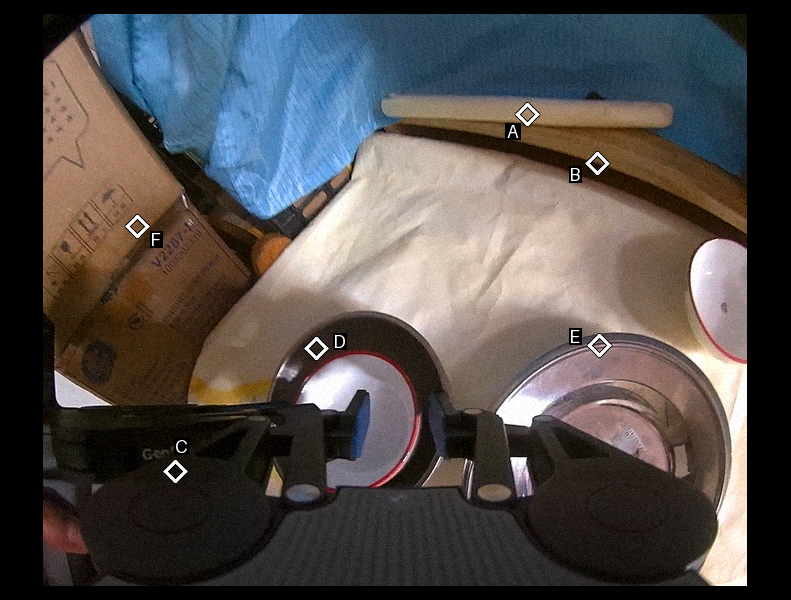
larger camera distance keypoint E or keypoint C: keypoint E
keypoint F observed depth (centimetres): 17
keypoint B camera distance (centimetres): 19
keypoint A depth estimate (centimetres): 18
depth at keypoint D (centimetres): 18
